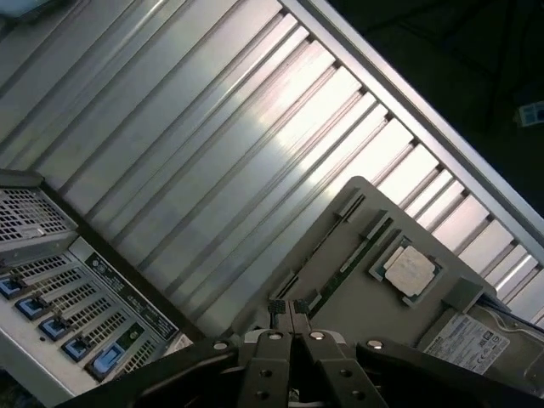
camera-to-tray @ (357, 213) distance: 33.8 cm
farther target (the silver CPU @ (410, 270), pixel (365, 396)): the silver CPU @ (410, 270)
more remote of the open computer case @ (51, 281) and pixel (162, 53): pixel (162, 53)
